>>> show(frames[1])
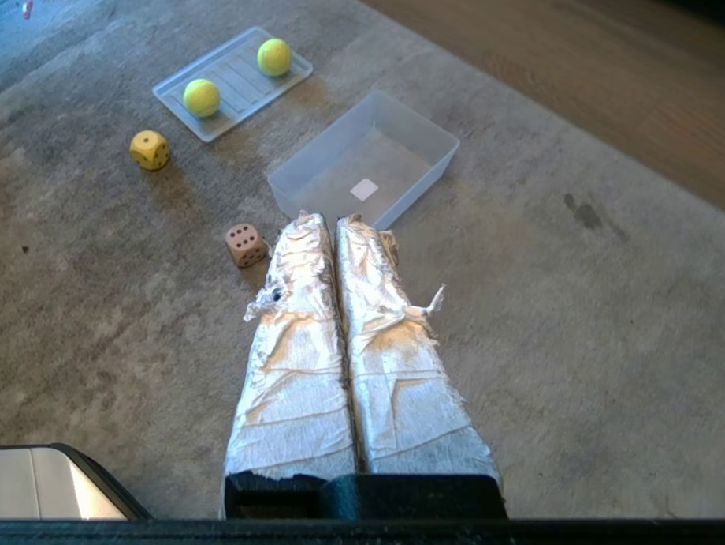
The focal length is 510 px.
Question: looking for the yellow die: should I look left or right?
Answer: left

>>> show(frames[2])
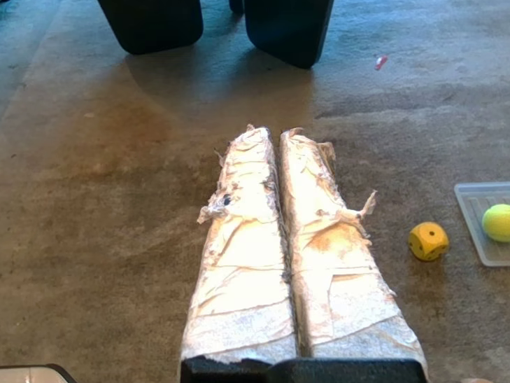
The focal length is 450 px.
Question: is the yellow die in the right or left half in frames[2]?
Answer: right

